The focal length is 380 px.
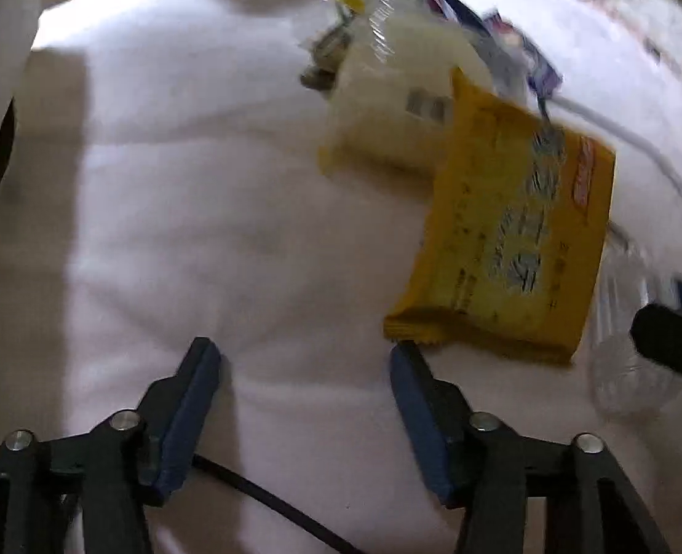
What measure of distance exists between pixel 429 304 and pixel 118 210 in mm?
106

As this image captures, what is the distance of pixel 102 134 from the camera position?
128mm

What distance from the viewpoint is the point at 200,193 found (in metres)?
0.122

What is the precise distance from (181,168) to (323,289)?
0.226 feet

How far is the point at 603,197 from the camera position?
0.098 meters

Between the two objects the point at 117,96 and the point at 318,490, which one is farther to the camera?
the point at 117,96

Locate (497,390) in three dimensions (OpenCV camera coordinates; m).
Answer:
(0.049, 0.036, 0.107)

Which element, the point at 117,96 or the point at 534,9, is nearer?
the point at 117,96

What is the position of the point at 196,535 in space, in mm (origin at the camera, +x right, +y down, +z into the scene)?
(-35, 69, 77)

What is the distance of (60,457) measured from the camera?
2.35 inches

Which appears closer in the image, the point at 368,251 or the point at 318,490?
the point at 318,490

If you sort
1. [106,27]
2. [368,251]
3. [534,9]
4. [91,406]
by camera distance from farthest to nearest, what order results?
[534,9], [106,27], [368,251], [91,406]

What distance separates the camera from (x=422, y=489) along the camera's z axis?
0.092m

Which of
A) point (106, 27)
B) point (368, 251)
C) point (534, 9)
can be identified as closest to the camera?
point (368, 251)

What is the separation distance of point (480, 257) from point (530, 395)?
0.167ft

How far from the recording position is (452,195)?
0.097 meters

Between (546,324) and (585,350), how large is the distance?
37mm

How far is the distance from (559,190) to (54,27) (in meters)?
0.329

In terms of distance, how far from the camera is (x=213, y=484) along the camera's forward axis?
0.279 ft

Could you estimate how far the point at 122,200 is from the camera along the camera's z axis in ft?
0.380

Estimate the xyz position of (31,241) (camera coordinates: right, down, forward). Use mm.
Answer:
(-111, -11, 103)

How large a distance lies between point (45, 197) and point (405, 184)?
0.140m

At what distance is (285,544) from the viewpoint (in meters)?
0.080
